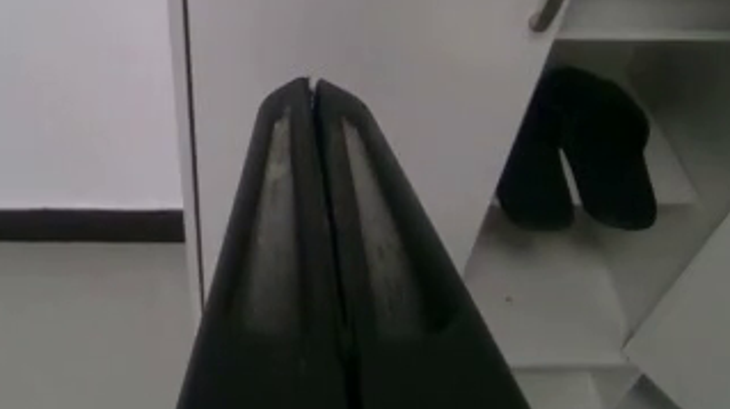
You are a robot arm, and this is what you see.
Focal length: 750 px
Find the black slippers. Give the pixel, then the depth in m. x=580, y=151, 0.786 metres
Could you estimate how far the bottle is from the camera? The camera can't see the bottle from here.
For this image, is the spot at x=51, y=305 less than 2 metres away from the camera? yep
